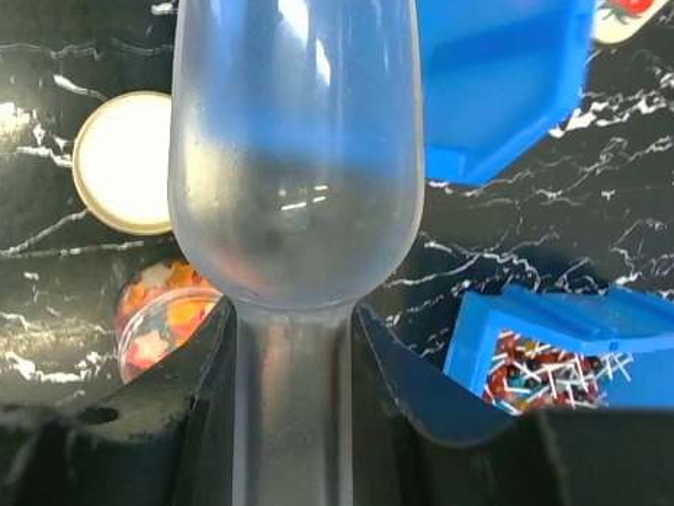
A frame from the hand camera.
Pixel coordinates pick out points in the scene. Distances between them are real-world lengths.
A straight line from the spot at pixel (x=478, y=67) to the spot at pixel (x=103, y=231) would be 9.3 inches long.
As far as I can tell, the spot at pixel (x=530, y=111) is 9.6 inches from the camera.
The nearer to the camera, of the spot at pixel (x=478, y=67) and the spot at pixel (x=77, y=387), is the spot at pixel (x=478, y=67).
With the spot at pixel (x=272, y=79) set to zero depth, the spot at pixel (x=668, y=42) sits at 15.2 inches.
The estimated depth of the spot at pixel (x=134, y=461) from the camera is 1.9 inches.
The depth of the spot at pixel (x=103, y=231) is 13.6 inches.
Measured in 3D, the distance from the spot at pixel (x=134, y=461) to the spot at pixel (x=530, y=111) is 9.2 inches.
